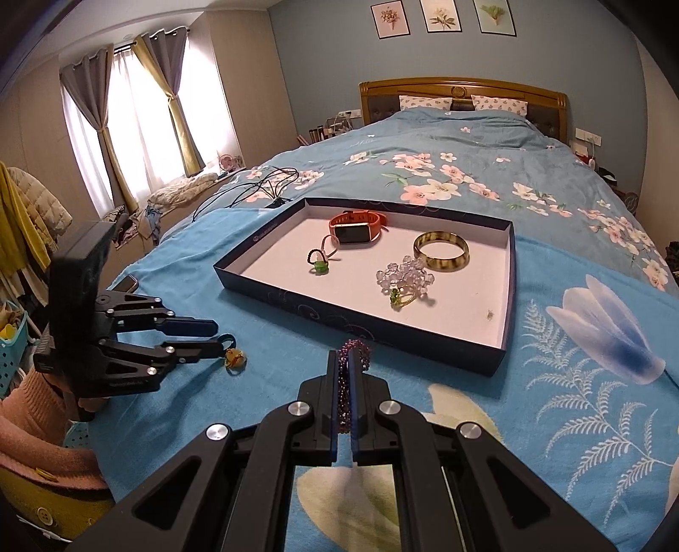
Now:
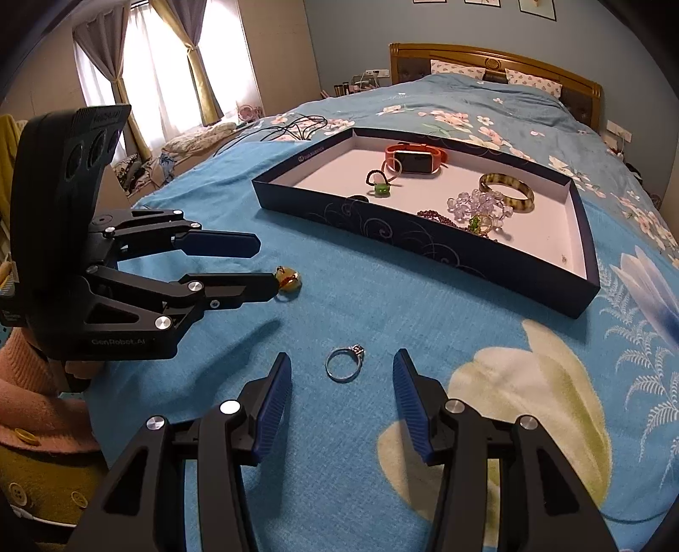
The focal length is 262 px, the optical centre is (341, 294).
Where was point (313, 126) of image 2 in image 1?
[286, 180]
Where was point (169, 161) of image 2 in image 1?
[155, 214]
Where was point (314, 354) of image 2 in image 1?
[255, 419]
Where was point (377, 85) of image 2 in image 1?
[350, 127]
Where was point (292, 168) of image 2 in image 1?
[247, 250]
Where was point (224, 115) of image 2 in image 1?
[205, 165]
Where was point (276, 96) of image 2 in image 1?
[254, 144]
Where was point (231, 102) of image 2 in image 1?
[212, 151]
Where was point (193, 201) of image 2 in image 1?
[170, 275]
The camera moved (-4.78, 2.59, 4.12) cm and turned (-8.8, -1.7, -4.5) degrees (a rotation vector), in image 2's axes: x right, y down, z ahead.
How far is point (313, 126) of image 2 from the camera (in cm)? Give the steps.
Match in image 1: (286, 180)
Lens distortion: too large to triangulate
Estimated depth ≈ 84.6 cm
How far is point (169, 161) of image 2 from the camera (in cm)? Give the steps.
Match in image 1: (155, 214)
Lens distortion: too large to triangulate
Estimated depth ≈ 153.9 cm
